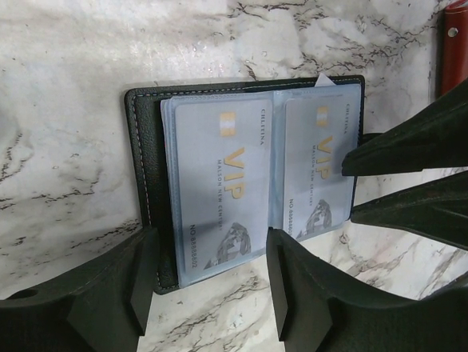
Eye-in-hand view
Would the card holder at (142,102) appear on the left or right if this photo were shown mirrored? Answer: right
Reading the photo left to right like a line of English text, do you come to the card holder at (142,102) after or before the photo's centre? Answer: before
